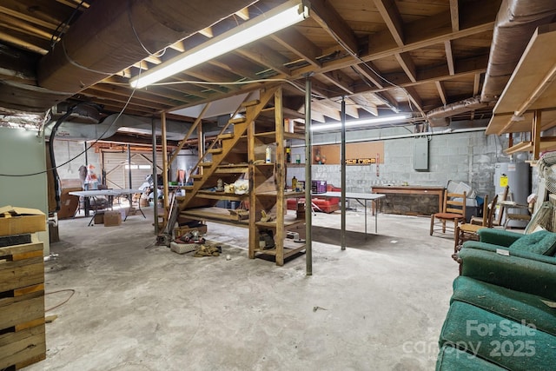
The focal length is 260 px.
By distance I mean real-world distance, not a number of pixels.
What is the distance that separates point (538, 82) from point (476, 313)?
153 cm

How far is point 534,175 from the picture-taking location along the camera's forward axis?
514 centimetres

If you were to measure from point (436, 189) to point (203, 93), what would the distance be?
6057mm

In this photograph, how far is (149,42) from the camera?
1554mm

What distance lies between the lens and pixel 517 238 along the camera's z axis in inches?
89.4

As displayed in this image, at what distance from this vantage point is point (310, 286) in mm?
2770

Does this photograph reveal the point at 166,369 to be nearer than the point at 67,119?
Yes

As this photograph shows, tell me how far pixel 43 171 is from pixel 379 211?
24.4 feet

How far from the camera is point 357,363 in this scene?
5.41 feet

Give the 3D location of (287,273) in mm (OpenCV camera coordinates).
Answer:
(112, 1076, 3137)

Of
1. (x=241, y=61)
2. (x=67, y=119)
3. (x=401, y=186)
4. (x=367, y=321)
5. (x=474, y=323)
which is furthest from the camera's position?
(x=401, y=186)

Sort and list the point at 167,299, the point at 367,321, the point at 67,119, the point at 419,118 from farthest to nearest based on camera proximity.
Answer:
the point at 419,118, the point at 67,119, the point at 167,299, the point at 367,321

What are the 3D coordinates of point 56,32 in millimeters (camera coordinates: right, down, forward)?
(-1920, -1328, 2221)

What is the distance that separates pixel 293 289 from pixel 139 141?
8440mm

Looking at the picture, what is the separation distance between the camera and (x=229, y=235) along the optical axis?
5133mm

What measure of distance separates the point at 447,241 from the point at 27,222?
213 inches

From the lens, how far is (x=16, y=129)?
3533 mm

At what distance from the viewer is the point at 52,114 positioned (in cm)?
413

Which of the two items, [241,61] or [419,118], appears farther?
[419,118]

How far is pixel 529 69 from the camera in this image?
4.92ft

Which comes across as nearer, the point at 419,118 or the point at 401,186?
the point at 419,118

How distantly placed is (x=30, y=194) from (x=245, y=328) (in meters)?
3.76

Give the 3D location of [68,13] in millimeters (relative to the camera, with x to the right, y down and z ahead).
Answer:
(-1673, -1372, 2039)
